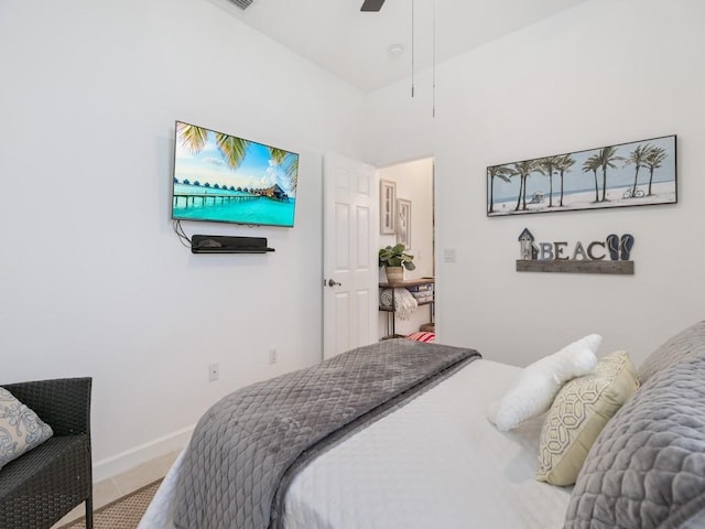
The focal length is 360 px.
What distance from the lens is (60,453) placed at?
1384 mm

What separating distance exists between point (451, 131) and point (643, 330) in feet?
6.93

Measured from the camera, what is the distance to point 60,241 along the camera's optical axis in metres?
1.88

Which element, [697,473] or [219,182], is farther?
[219,182]

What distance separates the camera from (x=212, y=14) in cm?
254

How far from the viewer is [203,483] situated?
1.20 metres

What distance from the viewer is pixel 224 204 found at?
249 cm

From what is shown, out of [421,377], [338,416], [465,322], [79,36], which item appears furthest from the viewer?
[465,322]

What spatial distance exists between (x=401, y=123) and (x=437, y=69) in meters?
0.56

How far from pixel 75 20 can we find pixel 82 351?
5.86 feet

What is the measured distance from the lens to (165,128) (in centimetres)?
229

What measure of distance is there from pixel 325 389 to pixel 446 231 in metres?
2.20

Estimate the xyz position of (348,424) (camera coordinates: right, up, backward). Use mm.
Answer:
(-13, -550, -1234)

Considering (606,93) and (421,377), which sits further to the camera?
(606,93)

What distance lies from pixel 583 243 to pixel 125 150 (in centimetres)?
307

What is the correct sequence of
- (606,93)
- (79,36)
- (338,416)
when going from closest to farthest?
(338,416) < (79,36) < (606,93)

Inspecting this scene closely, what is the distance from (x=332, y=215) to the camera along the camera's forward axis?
329 centimetres

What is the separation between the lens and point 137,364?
218 cm

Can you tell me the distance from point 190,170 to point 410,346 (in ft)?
5.78

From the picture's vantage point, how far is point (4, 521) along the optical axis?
1.15 meters

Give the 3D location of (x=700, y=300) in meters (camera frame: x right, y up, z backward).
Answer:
(2.10, -0.22, -2.17)

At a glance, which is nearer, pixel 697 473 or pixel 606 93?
pixel 697 473

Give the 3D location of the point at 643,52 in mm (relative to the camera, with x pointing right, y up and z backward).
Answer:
(1909, 1389, -2355)
